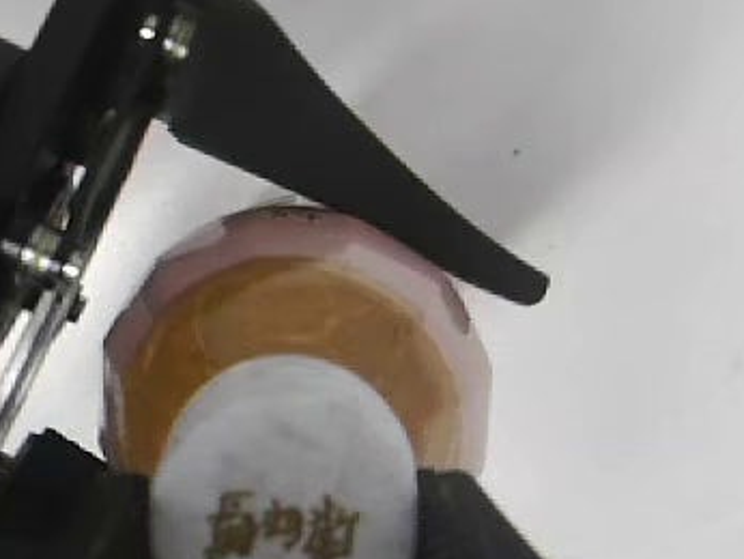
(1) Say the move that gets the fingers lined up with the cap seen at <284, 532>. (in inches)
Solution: left: 0.0, up: 0.3
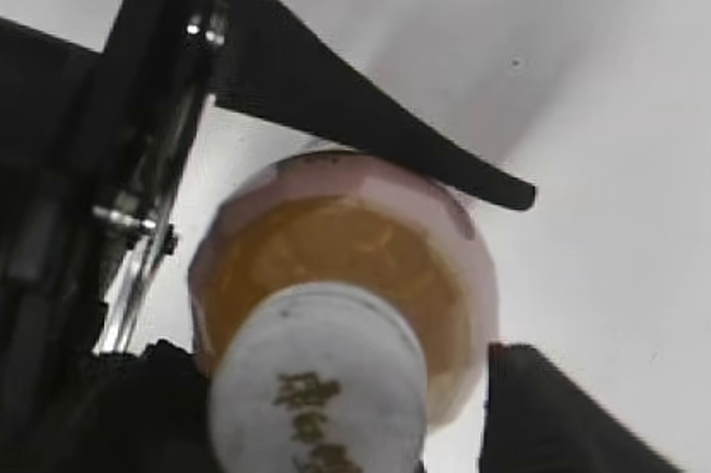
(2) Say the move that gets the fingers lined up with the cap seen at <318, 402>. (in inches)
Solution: right: 0.0, up: 0.3
